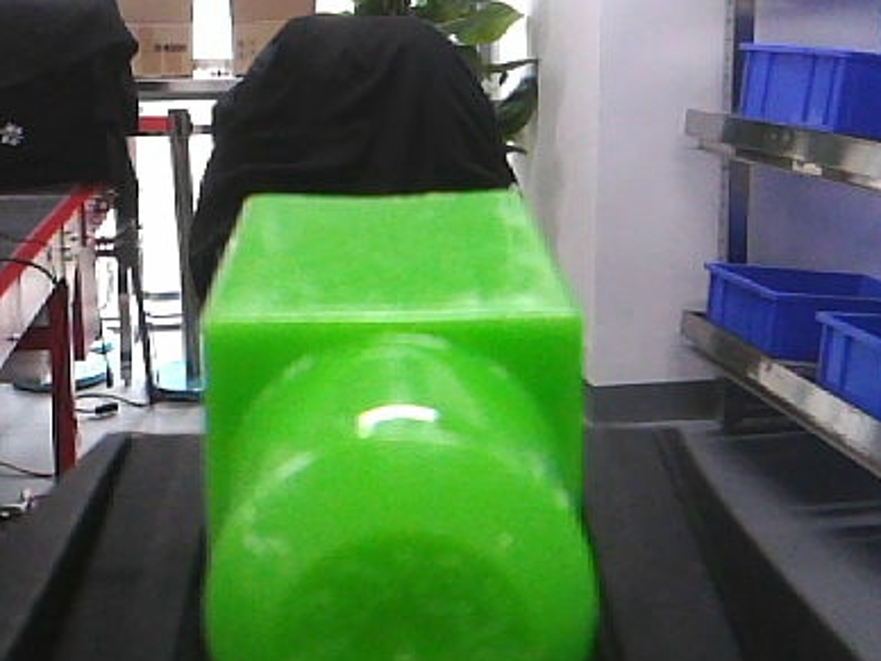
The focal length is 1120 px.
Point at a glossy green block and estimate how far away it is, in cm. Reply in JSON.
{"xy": [400, 584], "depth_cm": 8.0}
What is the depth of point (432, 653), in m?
0.08
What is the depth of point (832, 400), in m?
2.24
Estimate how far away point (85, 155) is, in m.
2.39
